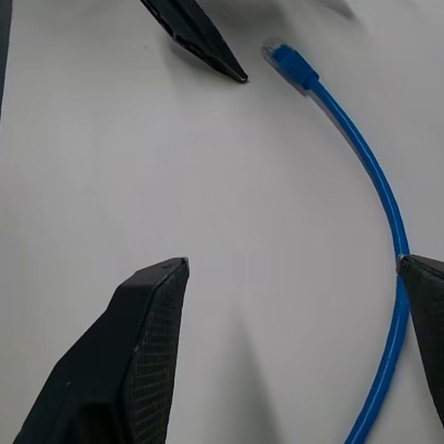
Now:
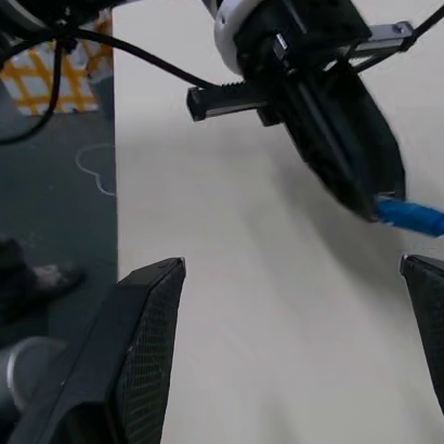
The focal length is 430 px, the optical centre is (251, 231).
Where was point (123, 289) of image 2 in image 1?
on the gripper
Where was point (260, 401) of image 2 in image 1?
hidden
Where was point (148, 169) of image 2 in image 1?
[54, 27]
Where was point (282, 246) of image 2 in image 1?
[202, 126]
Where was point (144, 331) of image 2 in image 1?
on the gripper
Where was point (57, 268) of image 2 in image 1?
hidden
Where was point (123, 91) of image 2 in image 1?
out of view
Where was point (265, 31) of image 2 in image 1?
out of view
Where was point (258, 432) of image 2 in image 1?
hidden
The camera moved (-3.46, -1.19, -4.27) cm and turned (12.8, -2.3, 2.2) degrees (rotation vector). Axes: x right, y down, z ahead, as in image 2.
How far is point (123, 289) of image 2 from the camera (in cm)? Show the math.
In image 1: it moves with the camera, so can't triangulate
Estimated depth ≈ 7.8 cm
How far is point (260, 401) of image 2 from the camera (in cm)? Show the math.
In image 1: hidden, so can't triangulate
Estimated depth ≈ 19.8 cm
